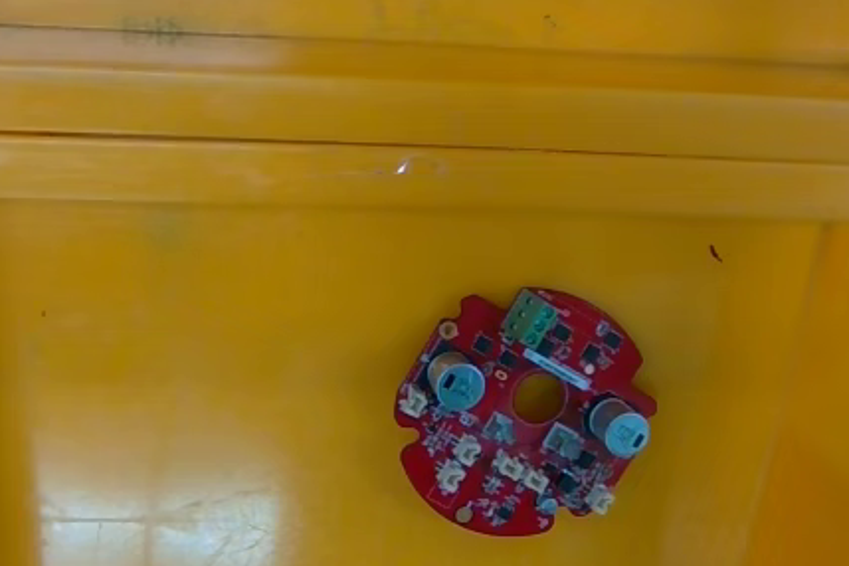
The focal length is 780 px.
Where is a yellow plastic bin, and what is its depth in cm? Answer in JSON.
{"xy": [155, 315], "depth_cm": 26.0}
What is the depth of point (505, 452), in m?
0.27
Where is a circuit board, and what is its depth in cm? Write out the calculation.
Position in the image: (471, 452)
Edges: (459, 524), (588, 304)
Size in pixels = sqrt((588 - 459)^2 + (524 - 304)^2) = 255 px
Actual size ≈ 9.1 cm
Depth = focal length * actual size / size in pixels = 780 * 9.1 / 255 = 27.8 cm
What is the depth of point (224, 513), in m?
0.29
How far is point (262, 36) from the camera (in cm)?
23.3
